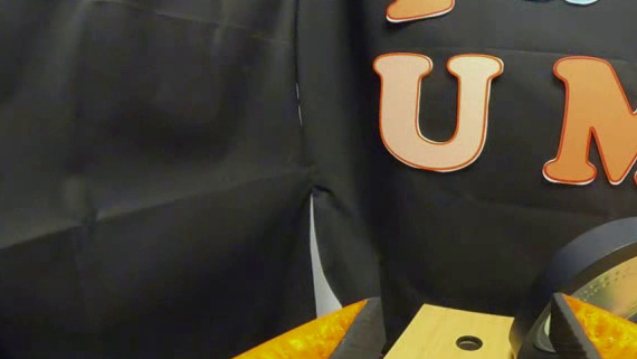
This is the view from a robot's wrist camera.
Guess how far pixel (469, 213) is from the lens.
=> Looks like 0.792 m.
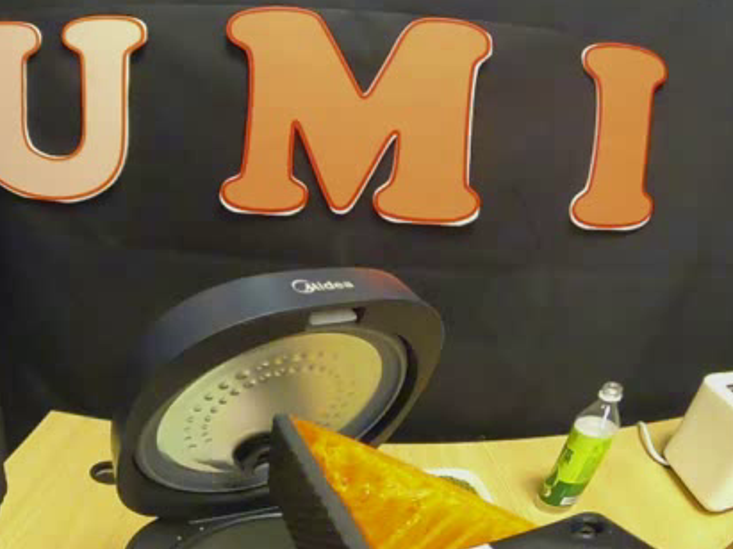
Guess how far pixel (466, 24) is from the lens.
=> Looks like 0.720 m.
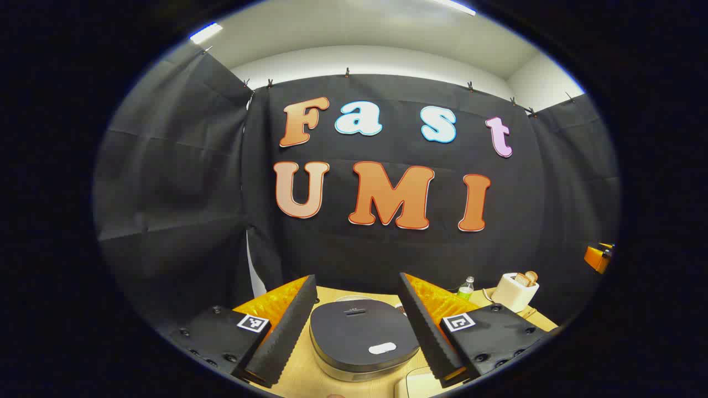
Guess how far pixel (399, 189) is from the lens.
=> Looks like 0.752 m.
